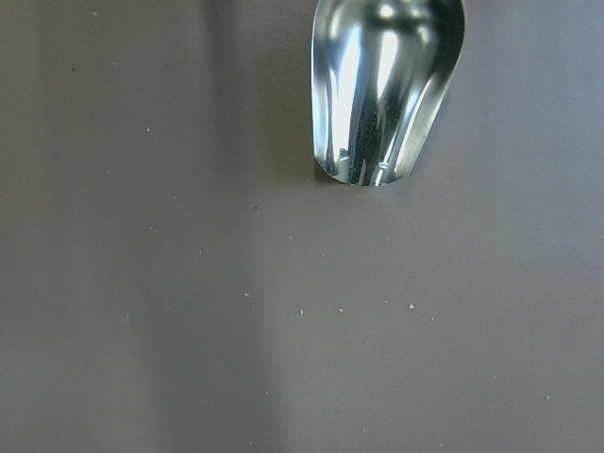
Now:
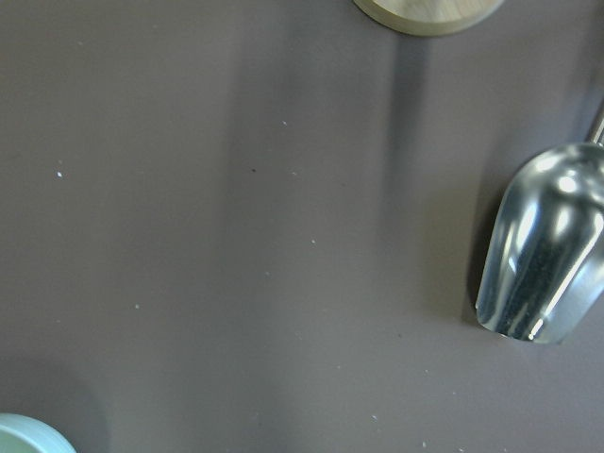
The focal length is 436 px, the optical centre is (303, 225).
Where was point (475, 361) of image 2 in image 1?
[338, 219]
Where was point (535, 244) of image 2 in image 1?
[365, 80]
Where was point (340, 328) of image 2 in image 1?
[194, 213]
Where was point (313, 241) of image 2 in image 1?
[149, 129]
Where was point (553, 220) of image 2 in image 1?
[378, 51]
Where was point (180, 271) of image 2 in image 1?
[21, 187]
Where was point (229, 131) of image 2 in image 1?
[41, 34]
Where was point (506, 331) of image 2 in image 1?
[357, 179]
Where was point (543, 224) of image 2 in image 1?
[369, 58]
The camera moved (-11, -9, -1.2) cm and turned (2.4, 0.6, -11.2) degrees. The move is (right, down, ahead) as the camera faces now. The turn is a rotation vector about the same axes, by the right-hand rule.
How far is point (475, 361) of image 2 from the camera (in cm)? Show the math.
In image 1: (338, 219)
Lens distortion: small
Corrected for the turn = (338, 219) rotated by (-2.4, -0.6, 11.2) degrees = (332, 244)
Shift in x = 332 − 475 = -143 px
Pixels from centre = 332 − 303 = 29 px
Depth = (focal length × move right − pixels from centre × move ahead) / shift = (436 × (-11) − 29 × (-1.2)) / (-143) = (-4796 − (-34.8)) / (-143) = -4761.2 / (-143) = 33.3 cm
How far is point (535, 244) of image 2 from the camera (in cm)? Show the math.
In image 1: (365, 80)
Lens distortion: small
Corrected for the turn = (365, 80) rotated by (-2.4, -0.6, 11.2) degrees = (384, 114)
Shift in x = 384 − 535 = -151 px
Pixels from centre = 384 − 303 = 81 px
Depth = (focal length × move right − pixels from centre × move ahead) / shift = (436 × (-11) − 81 × (-1.2)) / (-151) = (-4796 − (-97.2)) / (-151) = -4698.8 / (-151) = 31.1 cm
